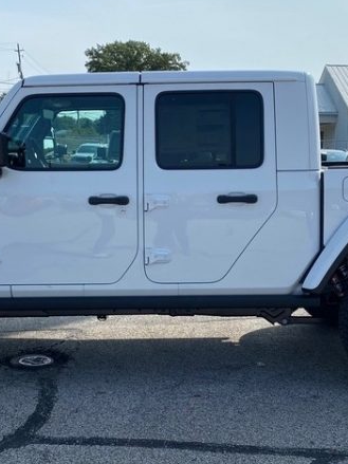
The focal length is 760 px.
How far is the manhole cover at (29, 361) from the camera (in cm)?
588.3
